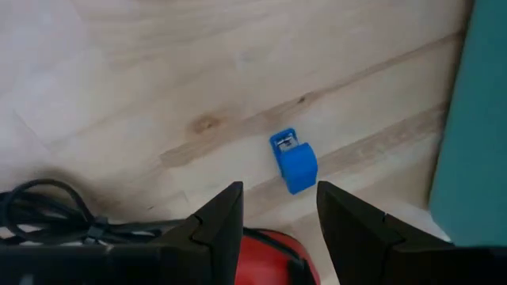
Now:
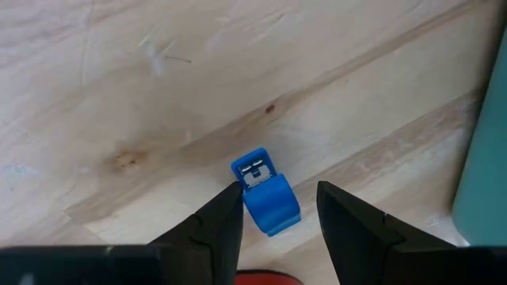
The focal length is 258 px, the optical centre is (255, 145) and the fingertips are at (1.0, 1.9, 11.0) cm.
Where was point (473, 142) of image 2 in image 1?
[442, 142]
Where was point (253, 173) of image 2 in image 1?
[286, 144]
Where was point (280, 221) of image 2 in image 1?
[302, 181]
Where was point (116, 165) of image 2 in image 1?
[199, 127]
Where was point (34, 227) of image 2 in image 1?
[137, 165]
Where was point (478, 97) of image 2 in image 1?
[445, 110]
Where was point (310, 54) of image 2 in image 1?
[333, 65]
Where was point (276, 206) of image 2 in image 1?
[300, 168]
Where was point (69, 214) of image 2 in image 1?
[161, 159]
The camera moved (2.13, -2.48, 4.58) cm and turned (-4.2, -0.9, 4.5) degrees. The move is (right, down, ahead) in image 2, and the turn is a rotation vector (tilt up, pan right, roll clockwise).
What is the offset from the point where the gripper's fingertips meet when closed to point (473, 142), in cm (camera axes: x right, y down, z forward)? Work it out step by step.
In image 1: (442, 142)
Lens distortion: small
Corrected for the turn = (442, 142) rotated by (4.2, 0.9, -4.5) degrees = (448, 108)
Shift in y = 108 - 142 = -34 px
Pixels from centre = 108 - 145 = -37 px
Depth = (focal length * move down - pixels from centre * move ahead) / shift = (258 * (-2.48) - (-37) * 4.58) / (-34) = (-639.84 - (-169.46)) / (-34) = -470.38 / (-34) = 13.8 cm
Right of the camera: about 11.8 cm
Down from the camera: about -0.2 cm
Offset = (right, down, depth) - fingertips = (11.8, -0.2, 13.8) - (1.0, 1.9, 11.0) = (10.8, -2.1, 2.8) cm
If I closed now, would that point be between the fingertips? no
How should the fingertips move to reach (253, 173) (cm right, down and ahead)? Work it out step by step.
In image 1: (286, 144)
Lens distortion: small
Corrected for the turn = (286, 144) rotated by (4.2, 0.9, -4.5) degrees = (289, 122)
Shift in y = 122 - 173 = -51 px
Pixels from centre = 122 - 145 = -23 px
Depth = (focal length * move down - pixels from centre * move ahead) / shift = (258 * (-2.48) - (-23) * 4.58) / (-51) = (-639.84 - (-105.34)) / (-51) = -534.5 / (-51) = 10.5 cm
Right of the camera = (x - centre x) * depth / focal length = (253 - 255) * 10.5 / 258 = -0.1 cm
Down from the camera = (y - centre y) * depth / focal length = (173 - 145) * 10.5 / 258 = 1.1 cm
Offset = (right, down, depth) - fingertips = (-0.1, 1.1, 10.5) - (1.0, 1.9, 11.0) = (-1.1, -0.8, -0.5) cm
If I closed now, would that point be between the fingertips? yes
